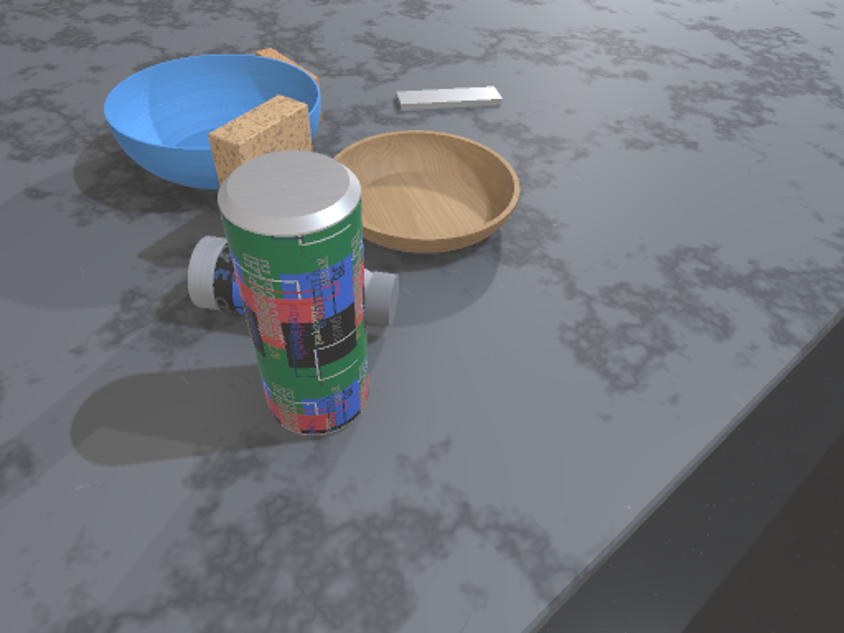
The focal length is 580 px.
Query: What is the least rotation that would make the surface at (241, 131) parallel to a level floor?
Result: 1°
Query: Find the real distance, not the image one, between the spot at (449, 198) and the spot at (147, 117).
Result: 0.254 m
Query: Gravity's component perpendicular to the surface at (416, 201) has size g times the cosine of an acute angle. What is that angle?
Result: 0°
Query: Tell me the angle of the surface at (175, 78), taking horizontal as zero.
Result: 81°
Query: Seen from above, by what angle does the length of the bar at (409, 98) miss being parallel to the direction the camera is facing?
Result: 76°
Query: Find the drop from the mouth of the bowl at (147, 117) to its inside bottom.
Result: 0.050 m
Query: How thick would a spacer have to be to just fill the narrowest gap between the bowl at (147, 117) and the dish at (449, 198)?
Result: 0.024 m
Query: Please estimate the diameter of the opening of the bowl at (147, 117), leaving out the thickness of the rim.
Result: 0.152 m
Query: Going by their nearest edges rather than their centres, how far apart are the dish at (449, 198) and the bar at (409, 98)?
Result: 0.089 m
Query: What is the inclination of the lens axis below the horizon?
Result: 46°
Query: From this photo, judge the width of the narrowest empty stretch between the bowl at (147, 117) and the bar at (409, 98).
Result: 0.095 m
